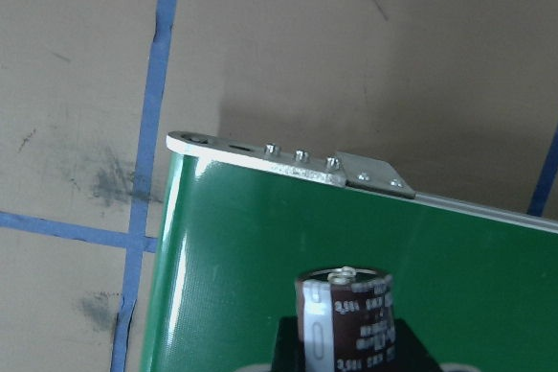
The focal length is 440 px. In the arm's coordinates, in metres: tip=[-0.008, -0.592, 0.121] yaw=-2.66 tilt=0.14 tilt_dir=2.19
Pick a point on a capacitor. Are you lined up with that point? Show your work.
Capacitor: at (343, 303)
Where the gripper would land: (324, 230)
Offset right in the picture ≈ -0.004 m
Offset up in the picture ≈ 0.034 m, after correcting for the viewing angle (in raw pixels, the point is below the landing spot)
Picture right, in the arm's axes = (cos(yaw), sin(yaw)) = (cos(-2.66), sin(-2.66)) = (-0.886, -0.463)
Picture up, in the arm's axes = (-sin(yaw), cos(yaw)) = (0.463, -0.886)
Move = offset right · picture right + offset up · picture up = -0.004 · (-0.886, -0.463) + 0.034 · (0.463, -0.886) = (0.019, -0.028) m
Target = tip + move = (-0.008, -0.592) + (0.019, -0.028) = (0.011, -0.620) m
Length of the move = √(0.019² + (-0.028)²) = 0.034 m
Lined up (within 0.02 m)? 0.034 ≥ 0.02, so no
